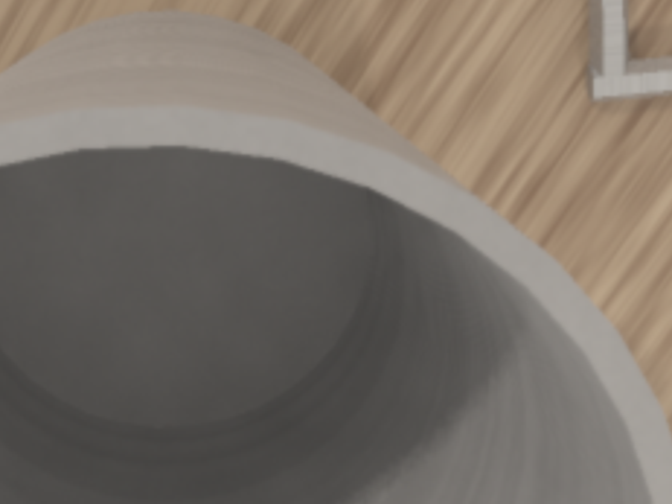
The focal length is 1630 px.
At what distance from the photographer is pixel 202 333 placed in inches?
9.01

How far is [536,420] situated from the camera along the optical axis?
6.41 inches

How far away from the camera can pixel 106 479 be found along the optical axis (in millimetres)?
219

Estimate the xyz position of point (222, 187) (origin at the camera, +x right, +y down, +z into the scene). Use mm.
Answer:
(-16, -9, 222)

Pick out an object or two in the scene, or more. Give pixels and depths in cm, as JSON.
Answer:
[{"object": "cup", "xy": [120, 441], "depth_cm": 22.8}]

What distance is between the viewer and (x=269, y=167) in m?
0.221

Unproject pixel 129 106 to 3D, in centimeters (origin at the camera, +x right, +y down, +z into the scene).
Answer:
(-1.5, -1.1, 11.8)

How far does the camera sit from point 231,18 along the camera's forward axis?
0.218 meters

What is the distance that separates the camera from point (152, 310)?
22.7 centimetres

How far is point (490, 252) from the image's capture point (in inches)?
4.87

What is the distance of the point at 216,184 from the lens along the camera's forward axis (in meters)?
0.222
